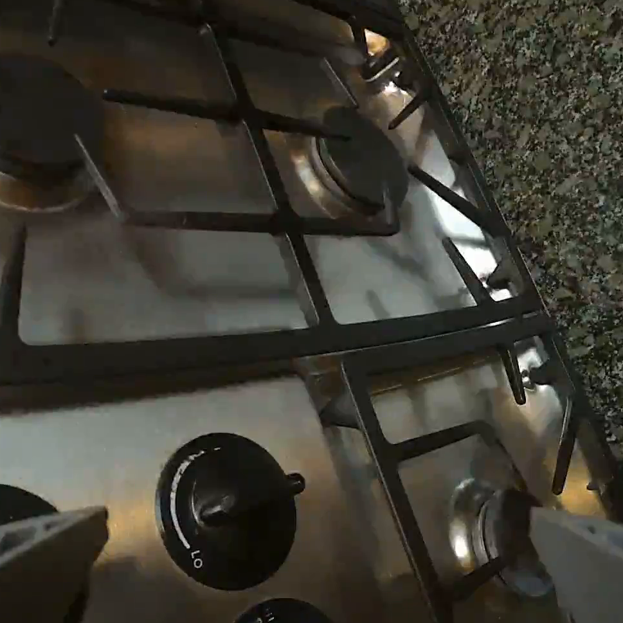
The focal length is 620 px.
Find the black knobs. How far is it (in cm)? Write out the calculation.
Location: (230, 508)
Endpoints: (211, 587), (240, 436)
Apparent size = √((240 − 211)² + (587 − 436)²) = 154 px
True size ≈ 6.7 cm
Distance = focal length × true size / apparent size = 620 × 6.7 / 154 = 27.0 cm
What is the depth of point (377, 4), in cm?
53.8
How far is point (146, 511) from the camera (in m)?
0.251
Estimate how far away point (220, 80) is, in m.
0.368
